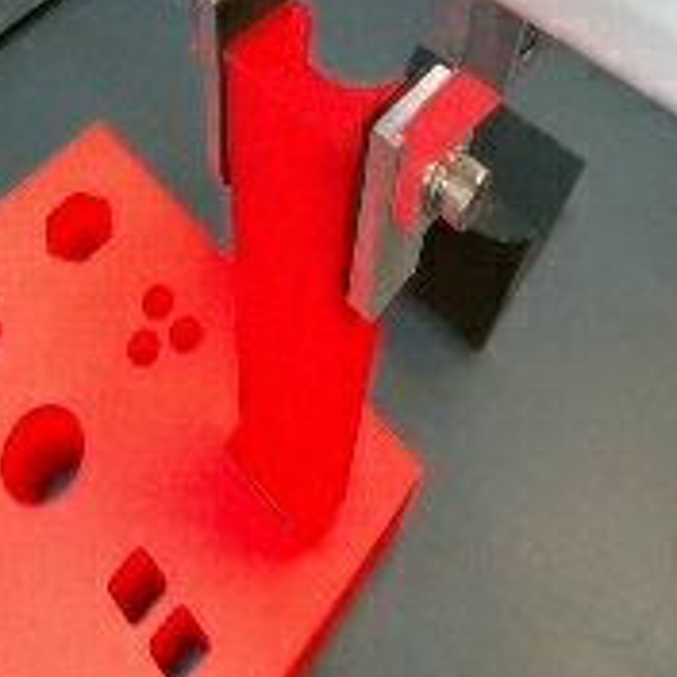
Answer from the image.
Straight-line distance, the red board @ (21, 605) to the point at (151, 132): 25.0 centimeters.
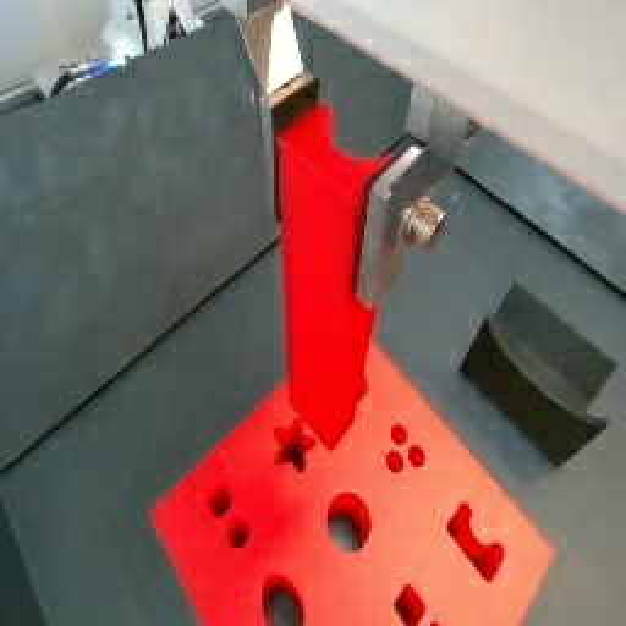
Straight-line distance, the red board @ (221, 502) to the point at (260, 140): 32.4 centimeters.
